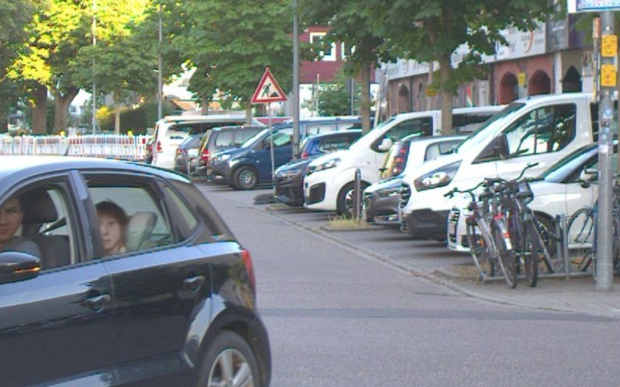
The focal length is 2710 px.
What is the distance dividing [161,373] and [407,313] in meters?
11.0

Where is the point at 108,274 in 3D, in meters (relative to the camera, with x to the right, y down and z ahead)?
(-0.86, 0.35, 11.58)

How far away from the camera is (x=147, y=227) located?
12538 mm

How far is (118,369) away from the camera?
11388 mm

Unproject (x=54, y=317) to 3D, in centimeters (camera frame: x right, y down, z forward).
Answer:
(-103, 50, 1095)

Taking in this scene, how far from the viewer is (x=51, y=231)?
38.8 ft

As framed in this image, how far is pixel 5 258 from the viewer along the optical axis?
11017 millimetres

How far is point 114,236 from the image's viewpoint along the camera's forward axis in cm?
1266

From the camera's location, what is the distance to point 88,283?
11393 mm

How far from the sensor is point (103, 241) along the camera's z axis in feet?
41.9

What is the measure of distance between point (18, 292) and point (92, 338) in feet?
1.50

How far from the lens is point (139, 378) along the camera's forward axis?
11.6 meters

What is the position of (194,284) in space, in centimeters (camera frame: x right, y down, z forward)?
(-51, 40, 1200)

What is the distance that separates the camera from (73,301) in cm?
1126
